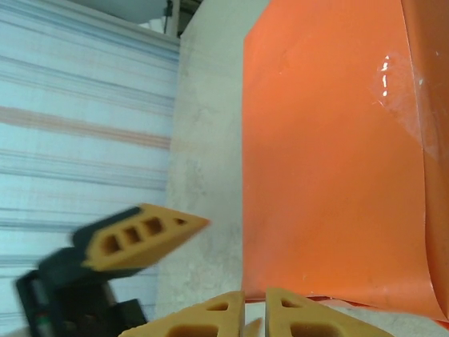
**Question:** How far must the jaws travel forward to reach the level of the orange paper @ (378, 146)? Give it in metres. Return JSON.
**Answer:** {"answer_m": 0.055}

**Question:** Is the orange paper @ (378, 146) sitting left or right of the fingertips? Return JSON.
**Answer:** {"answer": "right"}

